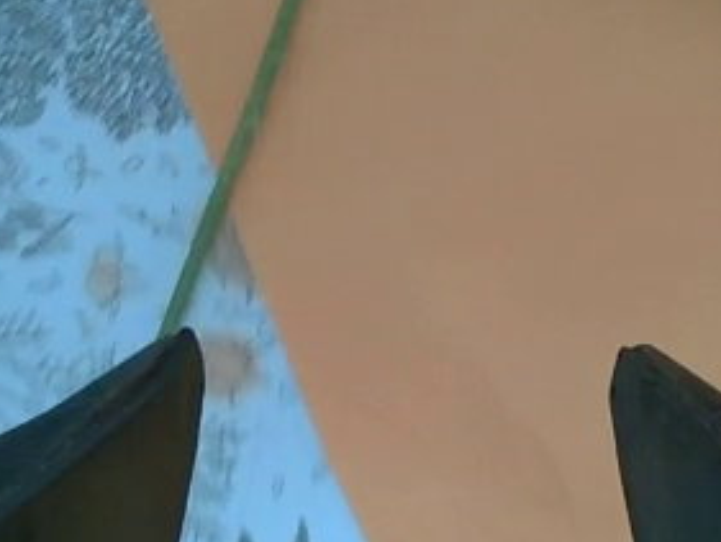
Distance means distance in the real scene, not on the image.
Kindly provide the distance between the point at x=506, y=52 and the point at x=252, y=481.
0.145m
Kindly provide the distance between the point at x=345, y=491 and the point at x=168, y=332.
0.070m
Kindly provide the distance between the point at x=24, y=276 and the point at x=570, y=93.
0.178m
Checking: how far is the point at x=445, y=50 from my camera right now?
0.270m
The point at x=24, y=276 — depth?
0.322m
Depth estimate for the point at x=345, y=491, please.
0.294m
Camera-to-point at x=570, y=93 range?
0.260m
